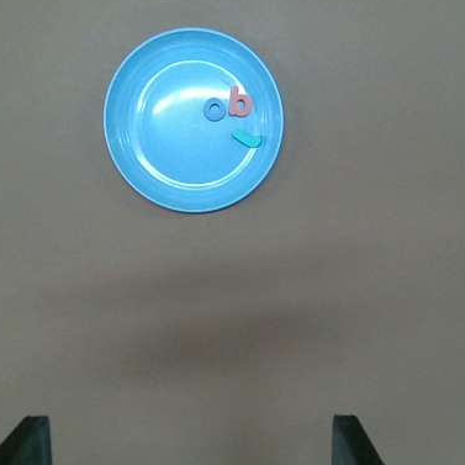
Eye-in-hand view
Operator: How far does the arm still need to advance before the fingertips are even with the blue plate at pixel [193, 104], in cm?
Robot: ~39.5 centimeters.
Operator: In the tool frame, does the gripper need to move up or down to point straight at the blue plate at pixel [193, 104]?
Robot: Up.
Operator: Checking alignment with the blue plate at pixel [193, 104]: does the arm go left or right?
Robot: Left.
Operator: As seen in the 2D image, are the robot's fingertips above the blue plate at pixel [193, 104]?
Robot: No.
